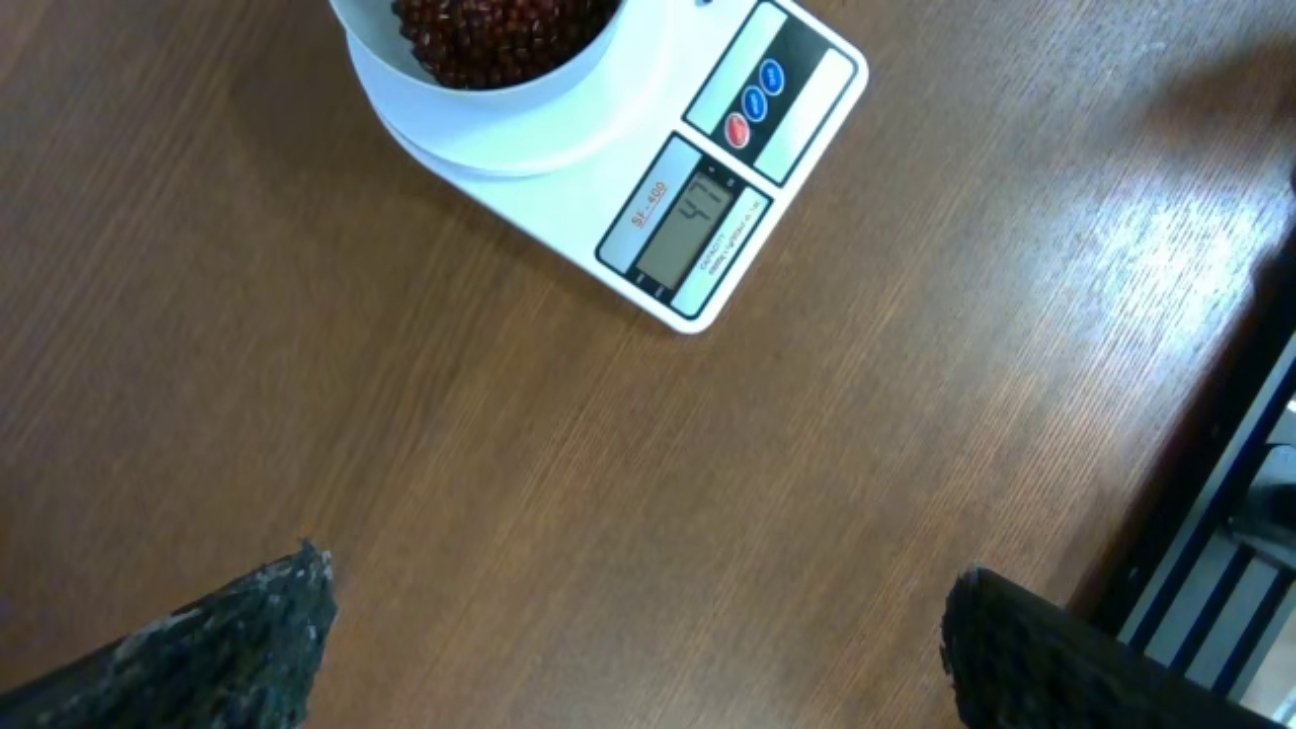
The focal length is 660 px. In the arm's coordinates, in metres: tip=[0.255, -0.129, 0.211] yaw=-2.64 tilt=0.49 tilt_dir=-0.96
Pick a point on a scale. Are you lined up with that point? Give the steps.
Scale: pixel (644, 169)
Going straight down, the gripper lands at: (674, 449)
Offset right in the image ≈ -0.014 m
Offset up in the image ≈ 0.128 m
Image right, in the arm's axes = (cos(yaw), sin(yaw)) = (cos(-2.64), sin(-2.64)) = (-0.877, -0.481)
Image up, in the arm's axes = (-sin(yaw), cos(yaw)) = (0.481, -0.877)
Move = offset right · image right + offset up · image up = -0.014 · (-0.877, -0.481) + 0.128 · (0.481, -0.877) = (0.074, -0.106) m
Target = tip + move = (0.255, -0.129) + (0.074, -0.106) = (0.329, -0.235) m
Length of the move = √(0.074² + (-0.106)²) = 0.129 m
Lined up (within 0.02 m)? 0.129 ≥ 0.02, so no
